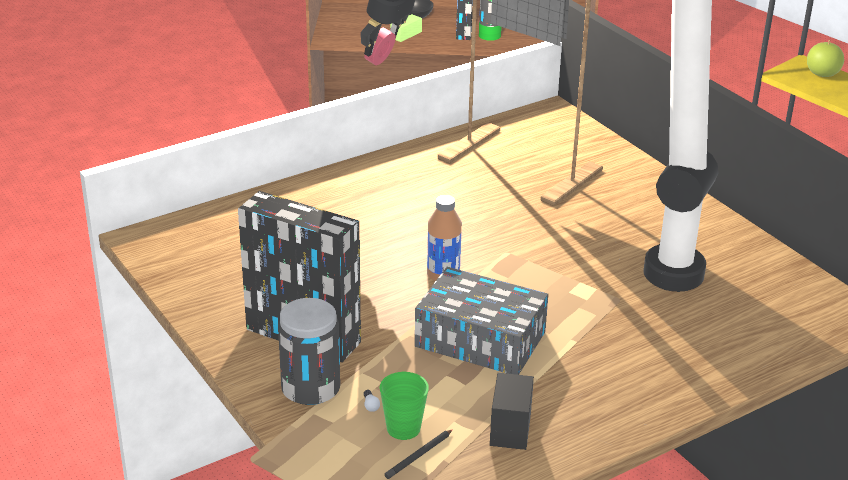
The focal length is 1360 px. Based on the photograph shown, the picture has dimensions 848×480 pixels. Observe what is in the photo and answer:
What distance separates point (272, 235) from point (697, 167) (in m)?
0.66

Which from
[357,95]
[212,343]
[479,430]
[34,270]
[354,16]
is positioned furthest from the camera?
[354,16]

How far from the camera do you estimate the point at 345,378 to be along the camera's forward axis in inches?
78.68

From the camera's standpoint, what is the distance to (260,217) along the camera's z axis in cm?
195.6

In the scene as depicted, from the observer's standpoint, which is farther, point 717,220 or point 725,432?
point 725,432

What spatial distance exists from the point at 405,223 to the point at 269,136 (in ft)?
0.96

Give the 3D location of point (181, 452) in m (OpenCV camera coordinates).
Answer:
(-0.474, 0.415, 2.656)

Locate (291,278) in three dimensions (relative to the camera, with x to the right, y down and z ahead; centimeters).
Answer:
(-19.4, 5.6, 198.9)

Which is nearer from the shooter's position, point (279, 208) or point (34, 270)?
point (279, 208)

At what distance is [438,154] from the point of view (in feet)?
8.29

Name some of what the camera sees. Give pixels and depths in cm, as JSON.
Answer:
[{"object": "jar", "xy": [309, 351], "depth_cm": 188.5}, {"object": "pen", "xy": [417, 454], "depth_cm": 185.2}]

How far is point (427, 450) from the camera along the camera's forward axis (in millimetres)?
1864

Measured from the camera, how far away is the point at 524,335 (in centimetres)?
198.4

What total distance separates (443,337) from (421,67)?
6.531 feet

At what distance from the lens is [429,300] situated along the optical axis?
203.6 cm

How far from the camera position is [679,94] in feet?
6.66

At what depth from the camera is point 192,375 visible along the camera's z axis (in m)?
2.58

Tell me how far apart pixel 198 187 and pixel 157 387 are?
0.42 m
